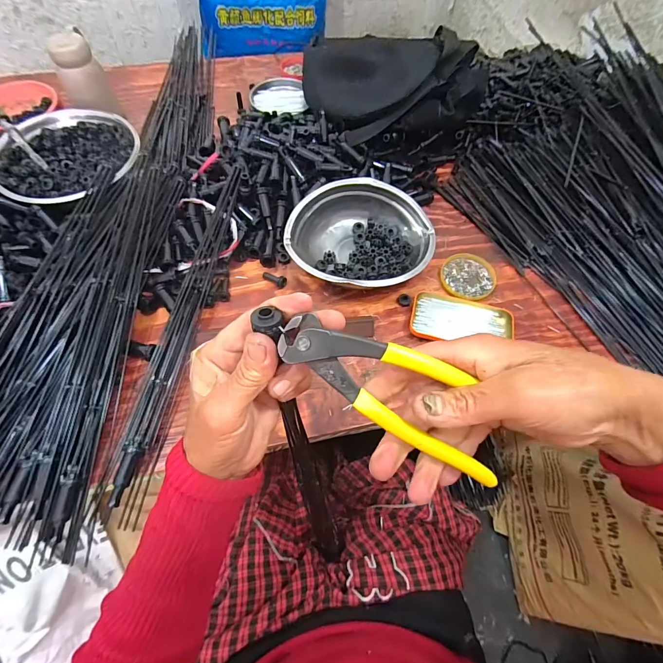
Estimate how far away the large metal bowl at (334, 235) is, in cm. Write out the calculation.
Edges: (283, 233), (435, 233)
Real size ≈ 23.0 cm
Size in the image = 435 - 283 = 152 px
Focal length ≈ 360 px
Distance = focal length × real size / size in the image = 360 × 23.0 / 152 = 54.5 cm
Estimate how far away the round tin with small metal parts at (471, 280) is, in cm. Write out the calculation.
Edges: (439, 276), (496, 276)
Real size ≈ 8.9 cm
Size in the image = 496 - 439 = 57 px
Distance = focal length × real size / size in the image = 360 × 8.9 / 57 = 56.2 cm
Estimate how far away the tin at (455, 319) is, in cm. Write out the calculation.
Edges: (411, 313), (514, 329)
Real size ≈ 15.1 cm
Size in the image = √((514 - 411)² + (329 - 313)²) = 104 px
Distance = focal length × real size / size in the image = 360 × 15.1 / 104 = 52.3 cm
